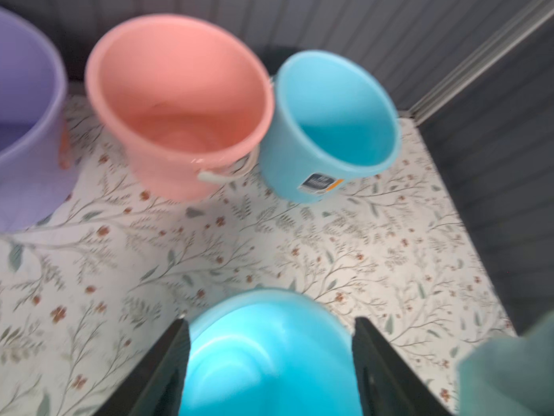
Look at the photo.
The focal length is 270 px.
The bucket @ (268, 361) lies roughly 0.33 m from the fingertips.
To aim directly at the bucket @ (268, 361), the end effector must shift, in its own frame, down.
